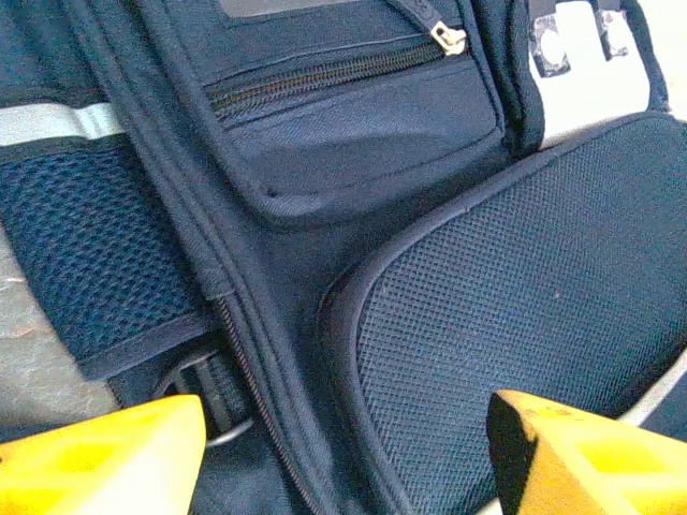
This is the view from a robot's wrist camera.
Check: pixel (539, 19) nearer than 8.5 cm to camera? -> no
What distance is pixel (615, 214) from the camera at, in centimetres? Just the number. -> 19.2
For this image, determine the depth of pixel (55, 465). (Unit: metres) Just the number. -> 0.069
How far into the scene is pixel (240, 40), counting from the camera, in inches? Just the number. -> 5.1
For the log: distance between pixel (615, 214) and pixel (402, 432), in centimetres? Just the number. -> 14.5
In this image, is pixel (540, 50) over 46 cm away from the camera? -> no
